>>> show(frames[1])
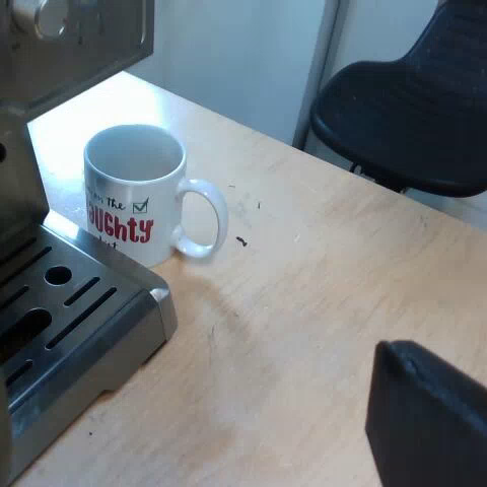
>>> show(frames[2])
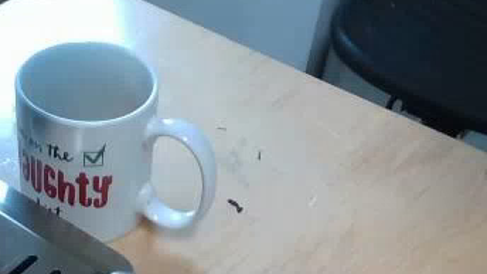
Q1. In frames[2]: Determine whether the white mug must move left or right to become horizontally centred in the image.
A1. right

